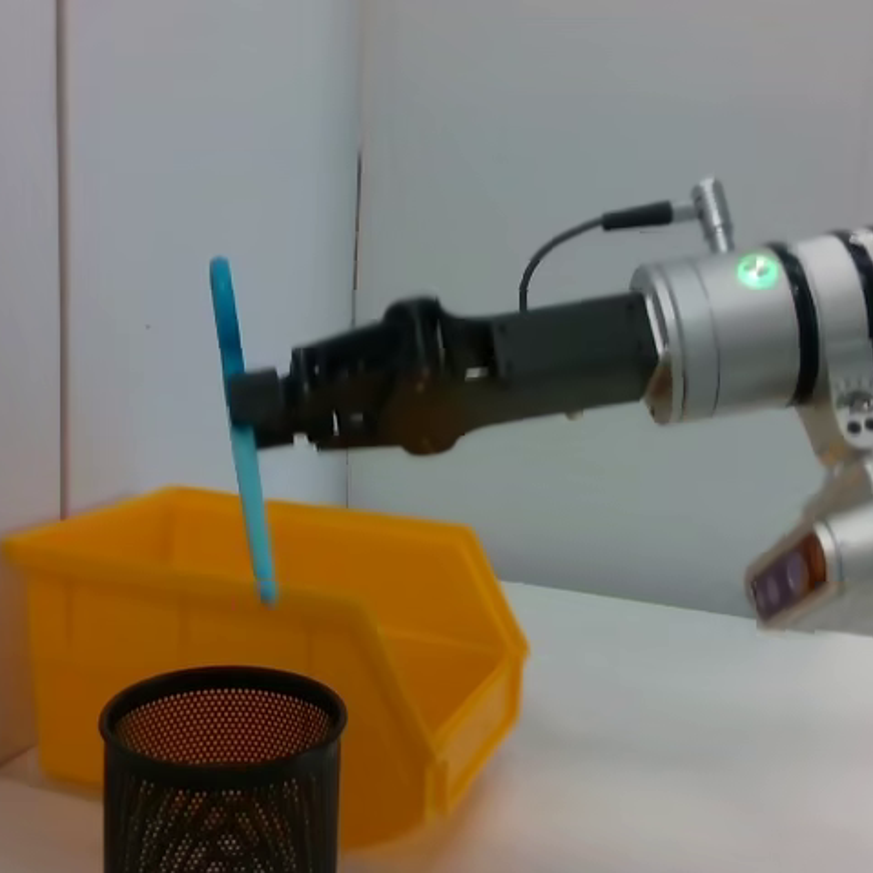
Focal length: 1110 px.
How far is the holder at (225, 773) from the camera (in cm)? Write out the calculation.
Physical span ≈ 7.5 cm
Edge pixels: (104, 769), (339, 769)
Span in the image = 339 - 104 = 235 px
Depth = focal length × physical span / span in the image = 1110 × 7.5 / 235 = 35.4 cm
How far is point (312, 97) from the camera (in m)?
0.794
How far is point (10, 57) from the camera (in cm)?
49.7
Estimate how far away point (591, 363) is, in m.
0.389
